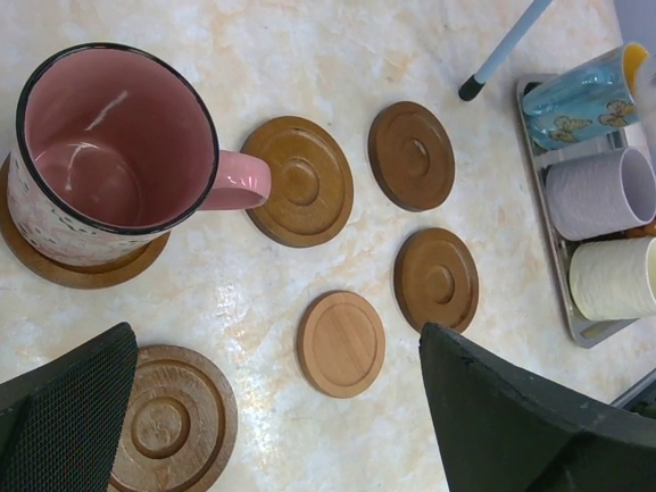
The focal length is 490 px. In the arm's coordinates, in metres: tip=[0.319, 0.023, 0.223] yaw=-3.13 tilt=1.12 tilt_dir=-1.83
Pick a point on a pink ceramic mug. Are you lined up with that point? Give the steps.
Pink ceramic mug: pixel (119, 164)
Going straight down, the gripper lands at: (127, 350)
Gap right in the picture ≈ -0.017 m
Gap up in the picture ≈ 0.121 m
Picture right, in the arm's axes = (cos(yaw), sin(yaw)) = (cos(-3.13), sin(-3.13)) = (-1.000, -0.012)
Picture up, in the arm's axes = (-sin(yaw), cos(yaw)) = (0.012, -1.000)
Move = gap right × picture right + gap up × picture up = -0.017 × (-1.000, -0.012) + 0.121 × (0.012, -1.000) = (0.018, -0.121) m
Goal = tip + move = (0.319, 0.023) + (0.018, -0.121) = (0.337, -0.098) m
Distance to move = √(0.018² + (-0.121)²) = 0.122 m
Lined up (within 0.02 m)? 0.122 ≥ 0.02, so no
